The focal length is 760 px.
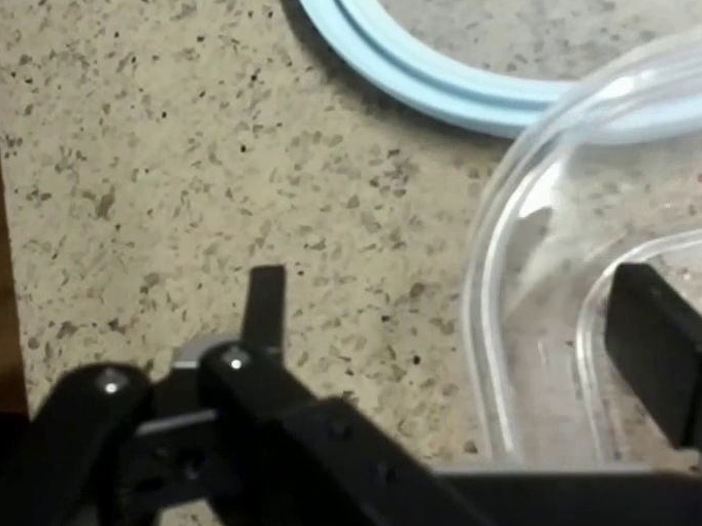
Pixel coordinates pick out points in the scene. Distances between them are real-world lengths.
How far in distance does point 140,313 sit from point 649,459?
0.143 metres

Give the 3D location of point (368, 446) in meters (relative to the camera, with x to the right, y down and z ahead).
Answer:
(0.002, 0.022, 0.094)

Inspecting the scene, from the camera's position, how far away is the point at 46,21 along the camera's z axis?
27.1 cm

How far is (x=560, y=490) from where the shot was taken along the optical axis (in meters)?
0.097

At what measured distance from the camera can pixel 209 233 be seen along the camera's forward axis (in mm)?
224

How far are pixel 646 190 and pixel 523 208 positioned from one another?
0.092ft

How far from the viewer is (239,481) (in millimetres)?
120

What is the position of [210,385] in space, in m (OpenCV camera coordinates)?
(-0.022, 0.019, 0.116)

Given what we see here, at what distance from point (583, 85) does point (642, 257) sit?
42mm

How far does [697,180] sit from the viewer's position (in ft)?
0.579

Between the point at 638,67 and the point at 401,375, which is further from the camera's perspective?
the point at 401,375

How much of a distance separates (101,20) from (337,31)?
3.75 inches

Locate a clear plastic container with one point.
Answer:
[491,306]

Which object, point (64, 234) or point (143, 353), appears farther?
point (64, 234)

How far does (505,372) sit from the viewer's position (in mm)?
183

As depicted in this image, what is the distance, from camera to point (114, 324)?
0.229 meters

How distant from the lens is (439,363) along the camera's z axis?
7.50 inches

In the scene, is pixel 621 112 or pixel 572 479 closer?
pixel 572 479
